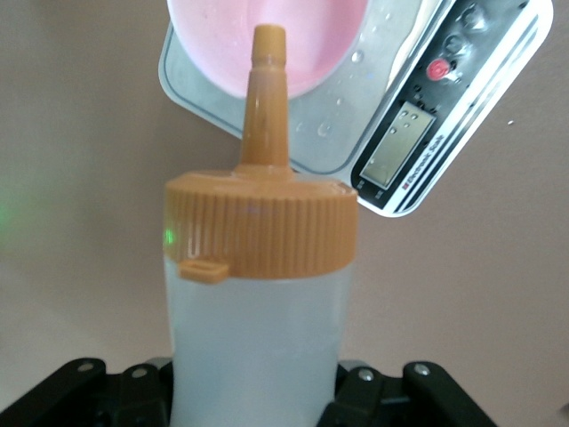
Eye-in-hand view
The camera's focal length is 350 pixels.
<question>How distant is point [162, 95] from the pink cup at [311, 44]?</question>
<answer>about 15.5 centimeters</answer>
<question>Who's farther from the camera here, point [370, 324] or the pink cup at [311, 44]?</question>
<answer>point [370, 324]</answer>
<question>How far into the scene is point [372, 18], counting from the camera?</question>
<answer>about 18.6 centimeters</answer>
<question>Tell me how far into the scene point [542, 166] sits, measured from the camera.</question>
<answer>about 22.2 centimeters</answer>
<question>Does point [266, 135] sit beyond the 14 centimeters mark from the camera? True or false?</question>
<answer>false</answer>
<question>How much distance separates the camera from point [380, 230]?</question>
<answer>about 26.9 centimeters</answer>
